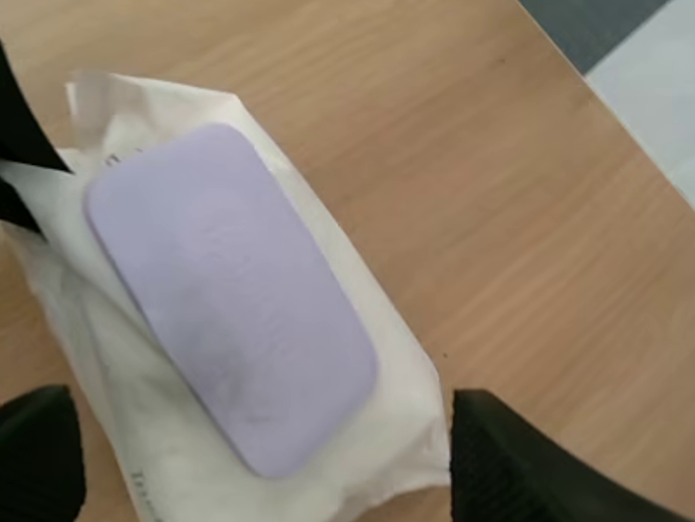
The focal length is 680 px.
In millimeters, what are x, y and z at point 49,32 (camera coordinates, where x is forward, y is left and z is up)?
(328, 148, 114)

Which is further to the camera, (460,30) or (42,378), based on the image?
(460,30)

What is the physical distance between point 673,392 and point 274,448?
25.4 centimetres

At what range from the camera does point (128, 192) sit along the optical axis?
7.99 inches

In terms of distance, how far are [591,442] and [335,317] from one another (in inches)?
7.08

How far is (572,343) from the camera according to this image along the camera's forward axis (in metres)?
0.359

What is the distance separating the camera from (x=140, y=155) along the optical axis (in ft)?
0.690

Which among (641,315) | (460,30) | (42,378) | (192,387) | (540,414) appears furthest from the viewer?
(460,30)

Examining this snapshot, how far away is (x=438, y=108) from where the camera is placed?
38.4cm

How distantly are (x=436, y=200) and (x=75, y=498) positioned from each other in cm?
27.4

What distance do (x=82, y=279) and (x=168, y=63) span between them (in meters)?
0.174

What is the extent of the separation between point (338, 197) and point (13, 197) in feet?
0.567

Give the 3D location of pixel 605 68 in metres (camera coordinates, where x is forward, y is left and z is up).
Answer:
(0.418, -0.161, 0.121)

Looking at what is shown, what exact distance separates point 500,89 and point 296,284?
0.233 m

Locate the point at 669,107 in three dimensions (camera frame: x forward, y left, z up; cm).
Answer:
(40.4, -19.5, 9.3)

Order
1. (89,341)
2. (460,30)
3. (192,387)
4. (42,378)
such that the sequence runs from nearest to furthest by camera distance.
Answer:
(192,387) < (89,341) < (42,378) < (460,30)

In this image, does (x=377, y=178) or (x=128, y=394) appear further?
(x=377, y=178)

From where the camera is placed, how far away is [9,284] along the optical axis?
0.939 feet

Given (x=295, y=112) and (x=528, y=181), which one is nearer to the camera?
(x=295, y=112)

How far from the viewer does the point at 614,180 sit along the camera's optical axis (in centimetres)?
40.6

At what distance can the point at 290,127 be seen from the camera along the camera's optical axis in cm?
35.1

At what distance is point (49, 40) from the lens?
1.070 ft

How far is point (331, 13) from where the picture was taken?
38.3 cm
